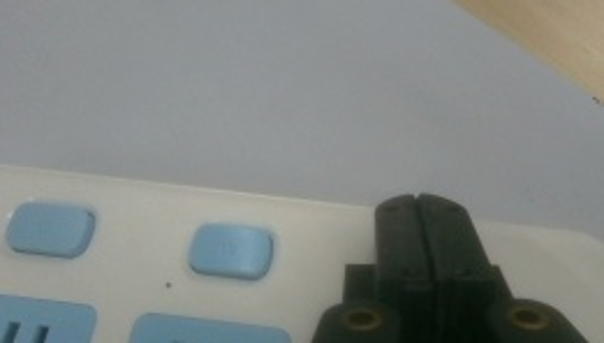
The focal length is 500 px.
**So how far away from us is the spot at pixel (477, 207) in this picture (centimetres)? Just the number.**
15

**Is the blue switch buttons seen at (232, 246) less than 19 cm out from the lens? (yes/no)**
Yes.

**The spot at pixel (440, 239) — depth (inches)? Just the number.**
3

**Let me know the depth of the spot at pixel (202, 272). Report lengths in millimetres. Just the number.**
117

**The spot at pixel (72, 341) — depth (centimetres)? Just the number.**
11

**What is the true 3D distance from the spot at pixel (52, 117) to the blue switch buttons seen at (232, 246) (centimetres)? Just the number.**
10

